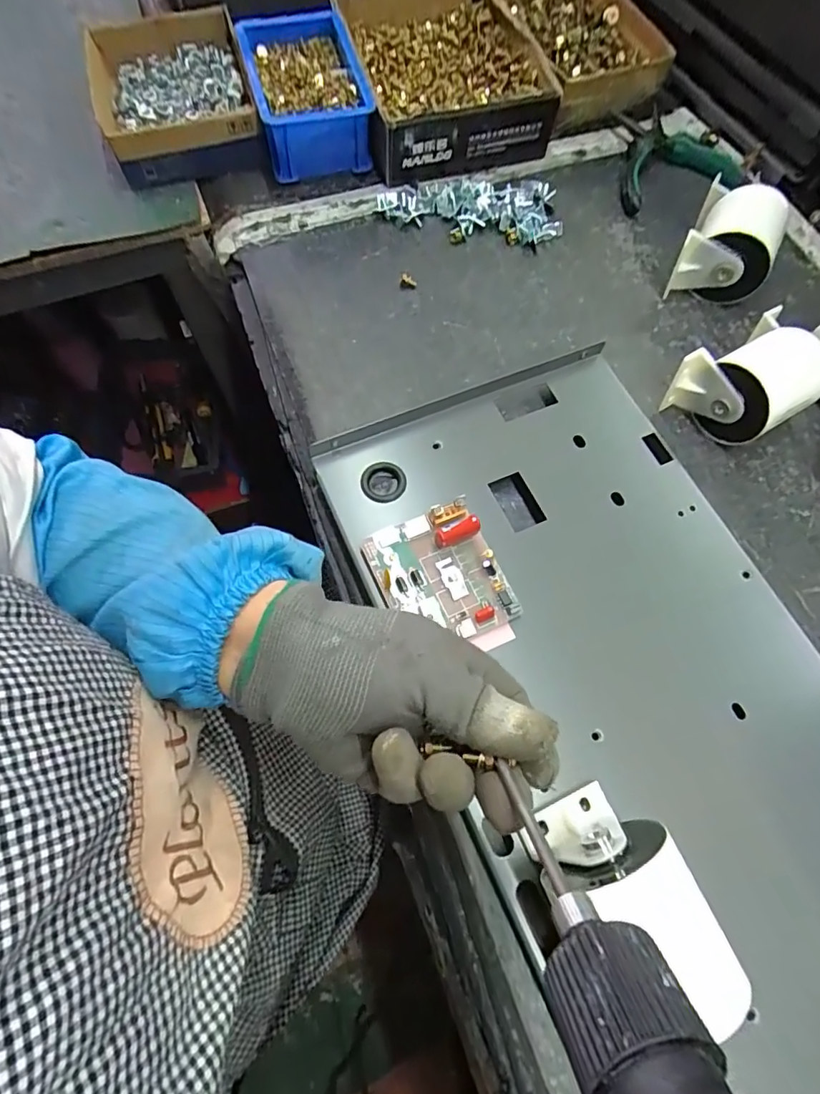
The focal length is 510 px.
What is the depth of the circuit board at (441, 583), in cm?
30.7
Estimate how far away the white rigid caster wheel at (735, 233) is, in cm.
42.1
